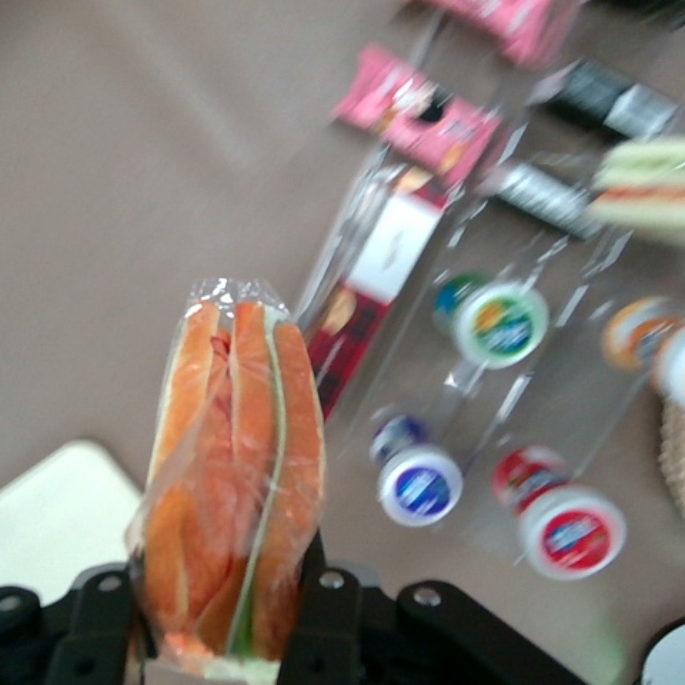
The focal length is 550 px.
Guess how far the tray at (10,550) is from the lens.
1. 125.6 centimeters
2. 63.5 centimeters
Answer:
2. 63.5 centimeters
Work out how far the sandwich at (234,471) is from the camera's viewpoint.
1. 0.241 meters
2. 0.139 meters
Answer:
2. 0.139 meters
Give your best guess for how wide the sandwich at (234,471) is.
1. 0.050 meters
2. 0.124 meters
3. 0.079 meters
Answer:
1. 0.050 meters
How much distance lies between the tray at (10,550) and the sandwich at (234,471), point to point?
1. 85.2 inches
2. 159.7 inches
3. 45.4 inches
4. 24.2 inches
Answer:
4. 24.2 inches
